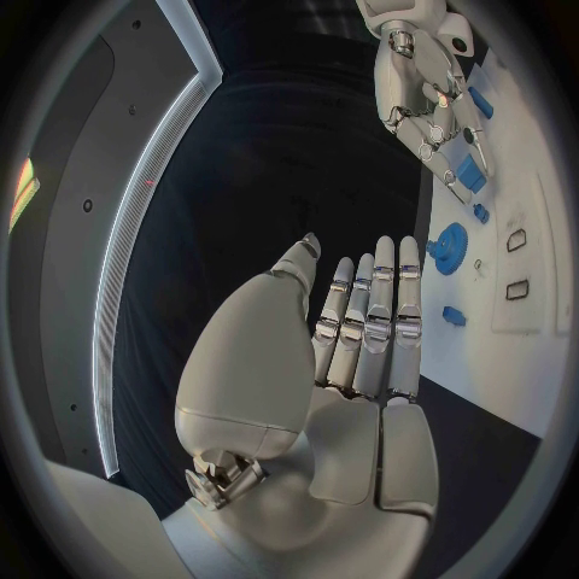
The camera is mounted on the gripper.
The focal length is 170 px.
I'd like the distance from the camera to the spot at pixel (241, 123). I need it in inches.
29.5 in
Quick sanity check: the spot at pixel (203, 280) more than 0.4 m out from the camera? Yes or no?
yes
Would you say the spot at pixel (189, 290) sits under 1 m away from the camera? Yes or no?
yes
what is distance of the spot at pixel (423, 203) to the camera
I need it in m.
0.276 m
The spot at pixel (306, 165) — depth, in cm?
61.9 cm
